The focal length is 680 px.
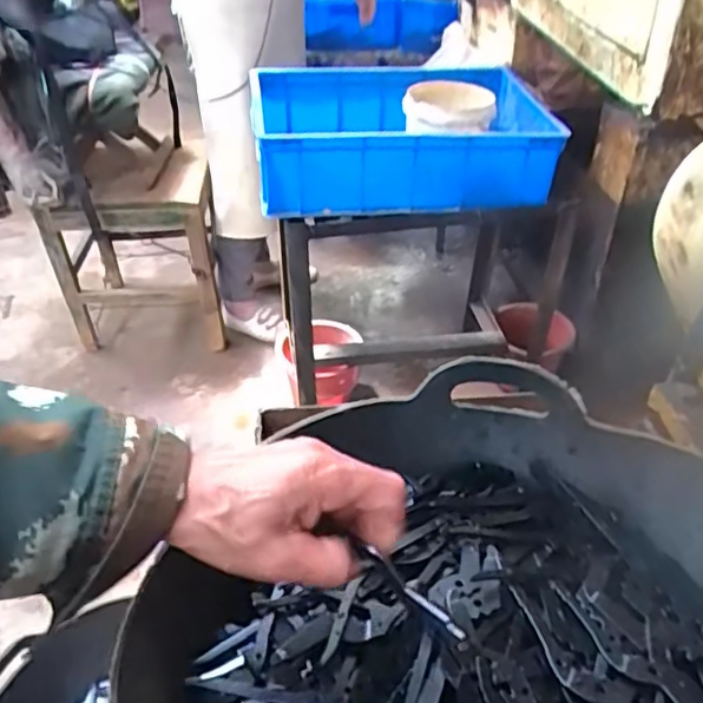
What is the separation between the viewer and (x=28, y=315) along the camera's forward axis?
7.650 feet

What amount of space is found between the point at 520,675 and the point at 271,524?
7.85 inches

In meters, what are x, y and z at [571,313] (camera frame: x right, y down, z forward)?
(0.566, -0.099, 1.748)

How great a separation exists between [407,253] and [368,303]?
0.374 m

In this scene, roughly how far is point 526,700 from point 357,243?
2.183 meters

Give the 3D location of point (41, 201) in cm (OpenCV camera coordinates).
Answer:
(-79.0, -38.4, 173.4)

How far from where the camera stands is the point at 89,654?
42.96 inches

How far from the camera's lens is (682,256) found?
2.503 feet

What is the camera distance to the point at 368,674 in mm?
432

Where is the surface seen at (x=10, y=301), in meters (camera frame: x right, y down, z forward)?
(-1.173, -0.172, 2.333)

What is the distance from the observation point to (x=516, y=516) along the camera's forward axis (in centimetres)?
52.9

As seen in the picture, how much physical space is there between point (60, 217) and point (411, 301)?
1.095 m

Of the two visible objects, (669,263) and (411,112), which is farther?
(411,112)

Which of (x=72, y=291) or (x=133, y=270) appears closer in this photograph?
(x=72, y=291)

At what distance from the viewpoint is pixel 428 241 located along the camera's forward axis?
2.421 m

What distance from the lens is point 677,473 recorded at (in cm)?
51.8

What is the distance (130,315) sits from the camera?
2.091 metres

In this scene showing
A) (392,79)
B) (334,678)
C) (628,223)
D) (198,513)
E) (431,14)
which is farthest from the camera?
(431,14)

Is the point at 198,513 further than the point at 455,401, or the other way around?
the point at 455,401

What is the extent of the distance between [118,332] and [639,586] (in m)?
1.947

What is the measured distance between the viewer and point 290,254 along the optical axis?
126.3 centimetres

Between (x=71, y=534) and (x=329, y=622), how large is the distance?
19.2cm

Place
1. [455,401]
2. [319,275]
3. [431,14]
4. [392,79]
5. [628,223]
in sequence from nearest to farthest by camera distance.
[455,401] < [392,79] < [628,223] < [431,14] < [319,275]
